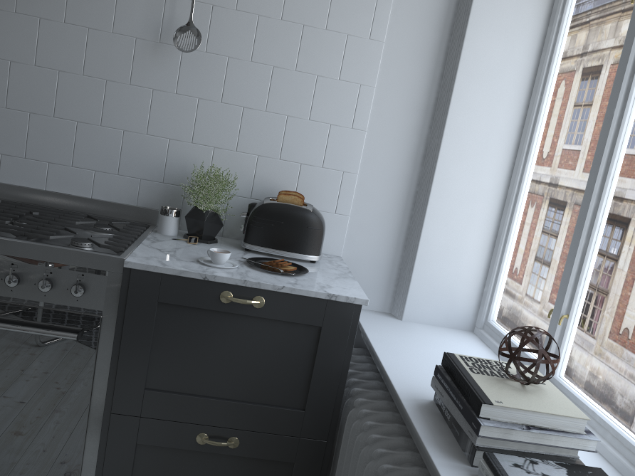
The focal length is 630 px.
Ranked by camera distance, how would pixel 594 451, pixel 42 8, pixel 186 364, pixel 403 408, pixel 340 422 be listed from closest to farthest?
pixel 594 451 < pixel 403 408 < pixel 186 364 < pixel 340 422 < pixel 42 8

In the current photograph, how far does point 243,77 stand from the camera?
235 centimetres

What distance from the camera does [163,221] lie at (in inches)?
89.4

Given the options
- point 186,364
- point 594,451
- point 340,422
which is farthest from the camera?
point 340,422

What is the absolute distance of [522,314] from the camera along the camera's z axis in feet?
7.30

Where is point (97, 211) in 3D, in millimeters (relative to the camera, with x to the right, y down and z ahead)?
(-821, -98, 2368)

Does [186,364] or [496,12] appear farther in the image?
[496,12]

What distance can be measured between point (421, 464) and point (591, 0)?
5.28ft

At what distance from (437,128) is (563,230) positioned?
63cm

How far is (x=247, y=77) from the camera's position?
7.72 ft

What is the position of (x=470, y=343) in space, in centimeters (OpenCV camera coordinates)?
(57, 40, 236)

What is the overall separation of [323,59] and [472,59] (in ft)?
1.80

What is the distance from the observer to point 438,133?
94.4 inches

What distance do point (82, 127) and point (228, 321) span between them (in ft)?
3.25

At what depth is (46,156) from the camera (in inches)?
92.0

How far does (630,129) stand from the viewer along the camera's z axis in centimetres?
178

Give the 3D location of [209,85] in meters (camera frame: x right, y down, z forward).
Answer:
(-0.40, -0.56, 2.35)

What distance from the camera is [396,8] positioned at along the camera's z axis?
236 cm

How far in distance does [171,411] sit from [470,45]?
164cm

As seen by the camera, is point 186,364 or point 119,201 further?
point 119,201

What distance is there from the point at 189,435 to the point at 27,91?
1354 millimetres

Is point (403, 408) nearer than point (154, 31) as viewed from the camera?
Yes

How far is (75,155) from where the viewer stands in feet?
7.69
